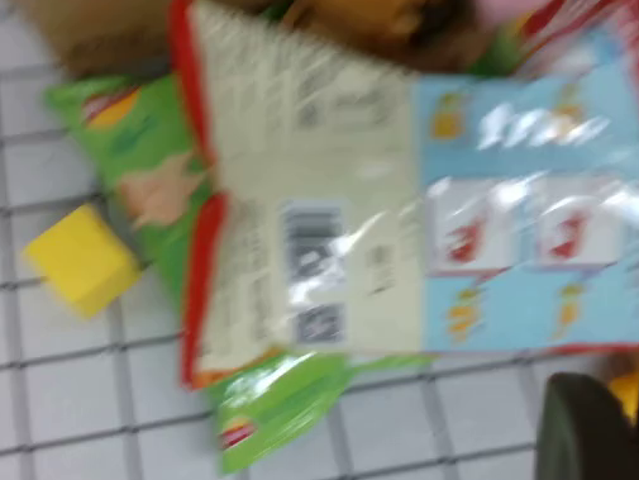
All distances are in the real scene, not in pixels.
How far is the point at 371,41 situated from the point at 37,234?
19.7 cm

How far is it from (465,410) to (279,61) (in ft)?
0.672

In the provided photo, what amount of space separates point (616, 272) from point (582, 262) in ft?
0.047

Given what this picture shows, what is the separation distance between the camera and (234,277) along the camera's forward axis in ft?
0.948

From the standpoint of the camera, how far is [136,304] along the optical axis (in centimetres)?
38.8

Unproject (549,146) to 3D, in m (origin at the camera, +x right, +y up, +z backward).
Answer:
(0.079, 0.032, -0.263)

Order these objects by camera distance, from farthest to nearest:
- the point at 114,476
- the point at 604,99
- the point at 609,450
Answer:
the point at 114,476
the point at 604,99
the point at 609,450

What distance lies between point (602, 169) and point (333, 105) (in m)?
0.096

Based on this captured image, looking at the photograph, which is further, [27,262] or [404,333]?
[27,262]

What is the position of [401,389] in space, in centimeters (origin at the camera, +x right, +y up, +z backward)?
(4.2, -7.6, -38.8)

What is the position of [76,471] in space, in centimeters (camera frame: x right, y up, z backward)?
(-11.5, -11.0, -36.7)

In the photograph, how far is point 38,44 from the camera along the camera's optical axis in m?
0.426

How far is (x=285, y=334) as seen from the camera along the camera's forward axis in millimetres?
288

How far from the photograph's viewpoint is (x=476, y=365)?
0.394 metres

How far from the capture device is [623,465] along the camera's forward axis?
0.274 ft

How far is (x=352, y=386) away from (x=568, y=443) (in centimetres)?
30.0

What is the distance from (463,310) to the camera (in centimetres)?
28.1

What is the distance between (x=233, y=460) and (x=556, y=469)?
10.16 inches

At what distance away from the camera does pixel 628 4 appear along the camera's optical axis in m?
0.291

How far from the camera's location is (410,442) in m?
0.381

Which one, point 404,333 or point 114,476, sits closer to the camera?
point 404,333

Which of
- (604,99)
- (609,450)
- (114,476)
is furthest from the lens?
(114,476)

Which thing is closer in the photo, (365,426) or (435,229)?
(435,229)
